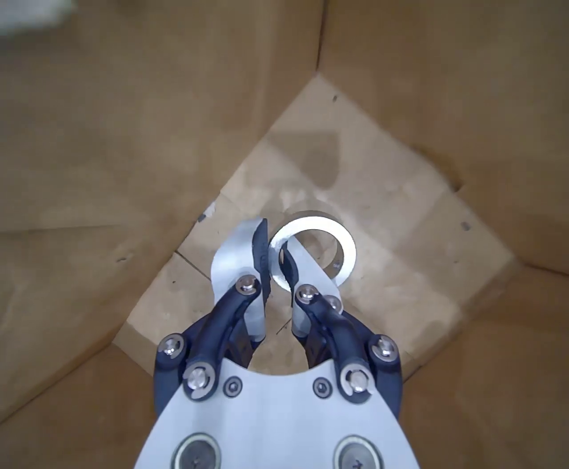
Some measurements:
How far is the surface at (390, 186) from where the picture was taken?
about 6.1 in
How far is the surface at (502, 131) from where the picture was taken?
about 3.3 in
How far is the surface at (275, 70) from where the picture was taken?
about 4.2 in
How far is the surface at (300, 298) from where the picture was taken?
about 3.4 in
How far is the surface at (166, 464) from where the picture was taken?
about 1.7 in
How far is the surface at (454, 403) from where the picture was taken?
about 5.1 in
